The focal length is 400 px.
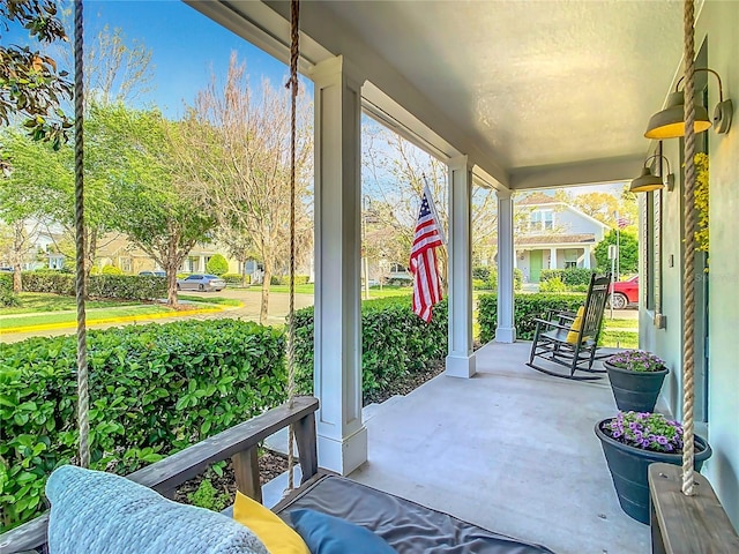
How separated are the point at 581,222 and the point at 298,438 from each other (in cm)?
1177

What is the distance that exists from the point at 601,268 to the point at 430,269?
8758mm

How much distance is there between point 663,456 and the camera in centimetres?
174

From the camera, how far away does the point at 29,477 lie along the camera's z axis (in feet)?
4.78

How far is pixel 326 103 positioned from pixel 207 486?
2.21m

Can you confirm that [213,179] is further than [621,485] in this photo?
Yes

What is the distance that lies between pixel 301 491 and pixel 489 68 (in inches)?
114

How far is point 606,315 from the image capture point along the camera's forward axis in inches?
371

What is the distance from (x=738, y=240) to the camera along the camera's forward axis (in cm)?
146

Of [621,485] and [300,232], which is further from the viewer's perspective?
[300,232]

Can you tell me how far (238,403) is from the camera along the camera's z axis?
7.33 ft

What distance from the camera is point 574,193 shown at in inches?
449

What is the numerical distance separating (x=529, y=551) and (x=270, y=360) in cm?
168

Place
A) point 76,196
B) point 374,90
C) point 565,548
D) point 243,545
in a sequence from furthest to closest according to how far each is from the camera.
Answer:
point 374,90
point 565,548
point 76,196
point 243,545

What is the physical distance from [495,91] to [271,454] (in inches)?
127

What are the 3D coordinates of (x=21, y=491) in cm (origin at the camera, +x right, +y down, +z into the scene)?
(-128, 79, 145)

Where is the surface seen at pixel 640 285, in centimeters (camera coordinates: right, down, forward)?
(357, 11, 521)

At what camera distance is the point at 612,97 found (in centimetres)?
337

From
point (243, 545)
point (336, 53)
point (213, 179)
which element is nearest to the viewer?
point (243, 545)

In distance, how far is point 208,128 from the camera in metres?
3.41

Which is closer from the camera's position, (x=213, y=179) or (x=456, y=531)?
(x=456, y=531)

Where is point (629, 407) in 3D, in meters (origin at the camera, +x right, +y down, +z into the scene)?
(2.08, 1.04, 3.15)

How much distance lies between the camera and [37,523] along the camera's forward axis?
89cm
